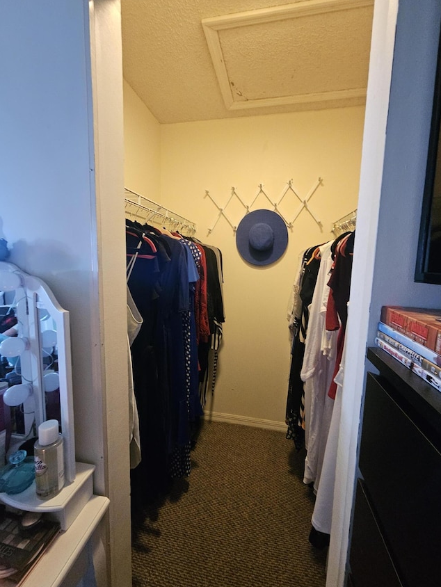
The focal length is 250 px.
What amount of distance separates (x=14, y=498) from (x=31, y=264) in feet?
1.96

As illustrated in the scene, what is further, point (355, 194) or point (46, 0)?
point (355, 194)

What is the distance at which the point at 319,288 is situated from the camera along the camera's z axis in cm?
122

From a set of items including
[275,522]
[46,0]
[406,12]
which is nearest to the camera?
[406,12]

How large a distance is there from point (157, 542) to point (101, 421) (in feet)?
3.17

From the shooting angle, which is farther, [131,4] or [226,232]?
[226,232]

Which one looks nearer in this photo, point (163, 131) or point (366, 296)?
point (366, 296)

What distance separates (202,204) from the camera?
2015 mm

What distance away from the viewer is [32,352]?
2.14 ft

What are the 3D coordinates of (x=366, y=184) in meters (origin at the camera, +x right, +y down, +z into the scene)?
(0.37, -0.28, 0.63)

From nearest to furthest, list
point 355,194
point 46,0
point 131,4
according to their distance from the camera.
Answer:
point 46,0 < point 131,4 < point 355,194

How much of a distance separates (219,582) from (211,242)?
194cm

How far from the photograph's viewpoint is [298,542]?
1221 millimetres

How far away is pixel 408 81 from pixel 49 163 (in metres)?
0.90

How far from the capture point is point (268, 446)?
1864 mm

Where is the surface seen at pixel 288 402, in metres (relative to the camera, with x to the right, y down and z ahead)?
(0.46, 0.74, 1.66)

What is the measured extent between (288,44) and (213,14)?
1.30 ft

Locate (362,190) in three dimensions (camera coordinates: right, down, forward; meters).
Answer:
(0.37, -0.27, 0.64)

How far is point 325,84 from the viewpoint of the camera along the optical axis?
1520 mm

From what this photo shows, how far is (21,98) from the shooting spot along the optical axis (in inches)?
26.4

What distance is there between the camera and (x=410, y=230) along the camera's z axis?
1.89 ft

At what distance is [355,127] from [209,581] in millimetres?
2670

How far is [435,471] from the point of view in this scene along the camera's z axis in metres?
0.35
